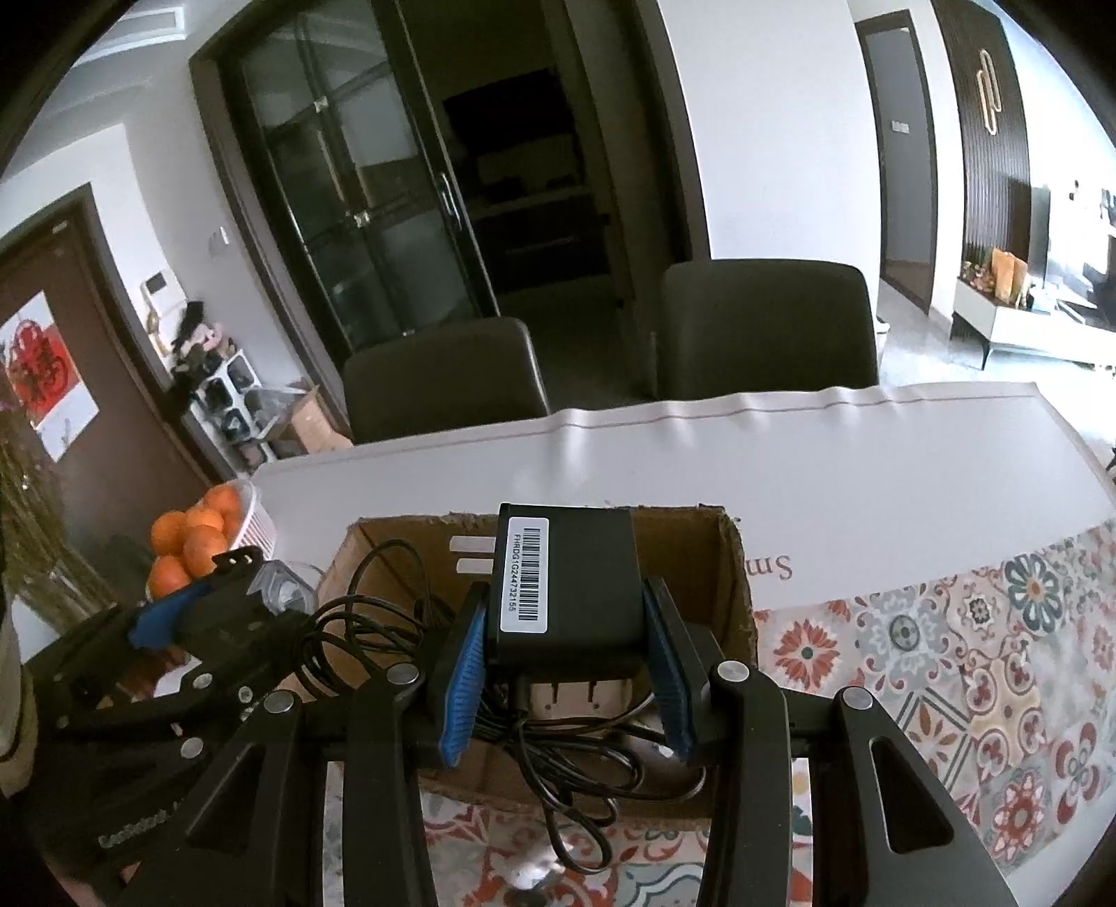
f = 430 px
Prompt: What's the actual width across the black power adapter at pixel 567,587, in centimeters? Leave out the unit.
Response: 3.9

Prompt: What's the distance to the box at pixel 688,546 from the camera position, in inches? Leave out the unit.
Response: 8.7

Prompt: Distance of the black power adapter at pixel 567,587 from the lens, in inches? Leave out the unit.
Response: 4.3

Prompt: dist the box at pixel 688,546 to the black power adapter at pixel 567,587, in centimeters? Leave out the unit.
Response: 12.7

